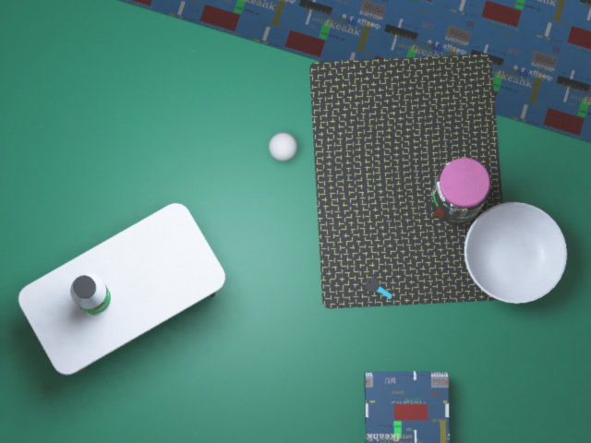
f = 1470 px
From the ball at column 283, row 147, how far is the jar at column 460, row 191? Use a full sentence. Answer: The actual distance between the ball at column 283, row 147 and the jar at column 460, row 191 is close to 0.28m.
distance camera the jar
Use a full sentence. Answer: Seen from the camera, the jar lies at a depth of 2.07m.
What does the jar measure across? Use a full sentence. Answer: The true width of the jar is 0.07m.
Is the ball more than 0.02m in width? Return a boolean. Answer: True
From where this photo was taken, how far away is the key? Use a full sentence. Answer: The key is at a depth of 2.17m.
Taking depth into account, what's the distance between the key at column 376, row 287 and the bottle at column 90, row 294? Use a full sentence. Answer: The estimated distance from the bottle at column 90, row 294 to the key at column 376, row 287 is 0.45m.
